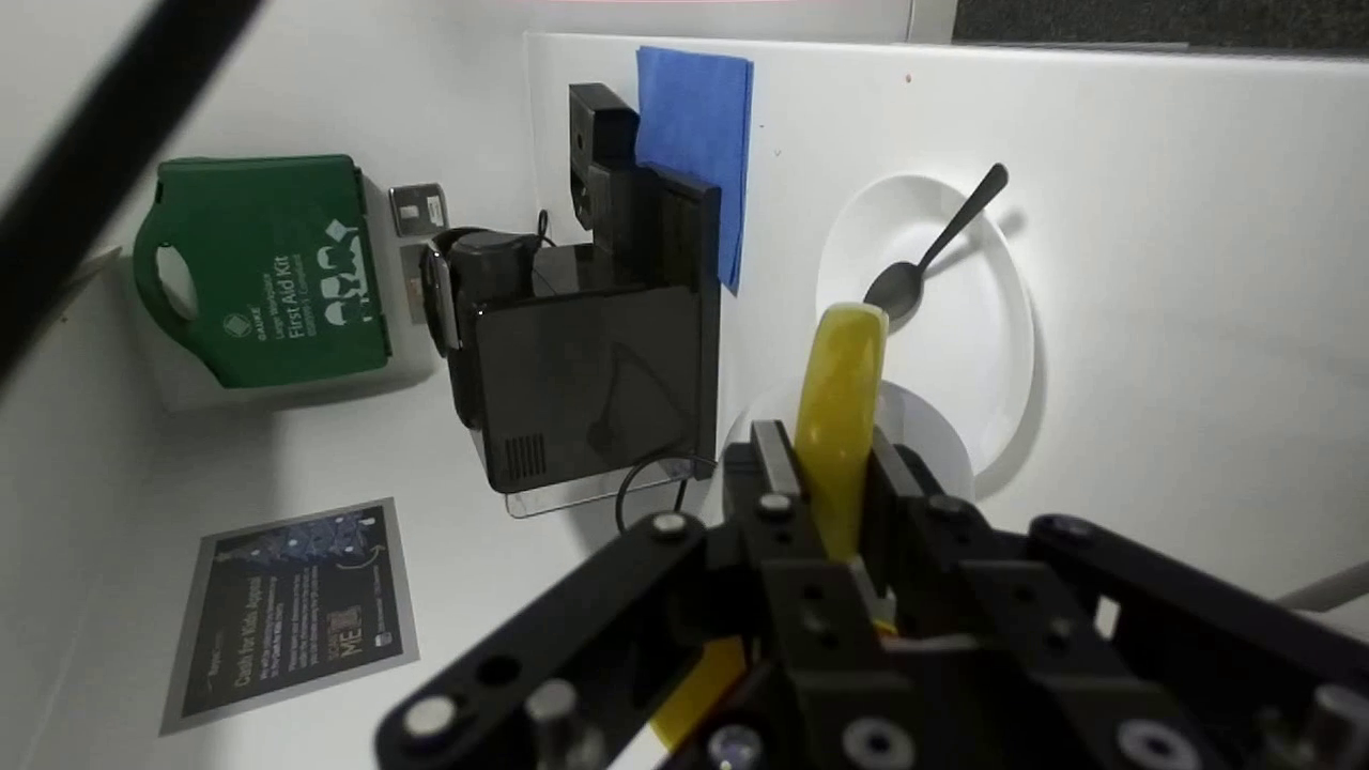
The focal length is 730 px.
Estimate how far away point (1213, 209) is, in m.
0.291
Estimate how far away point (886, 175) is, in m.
0.463
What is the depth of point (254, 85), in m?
1.067
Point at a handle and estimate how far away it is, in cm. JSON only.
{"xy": [841, 411], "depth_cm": 15.3}
